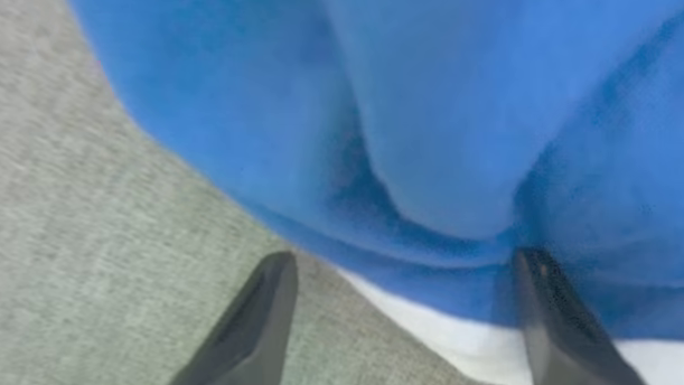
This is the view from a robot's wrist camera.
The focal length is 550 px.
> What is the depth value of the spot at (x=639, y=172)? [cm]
Roughly 7.9 cm
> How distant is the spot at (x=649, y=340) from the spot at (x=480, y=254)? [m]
Roughly 0.032 m
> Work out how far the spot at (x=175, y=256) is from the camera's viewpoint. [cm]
Roughly 11.0 cm
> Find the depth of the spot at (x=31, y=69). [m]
Roughly 0.110 m
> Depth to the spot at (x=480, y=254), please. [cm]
Roughly 9.4 cm
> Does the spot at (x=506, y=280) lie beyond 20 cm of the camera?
No
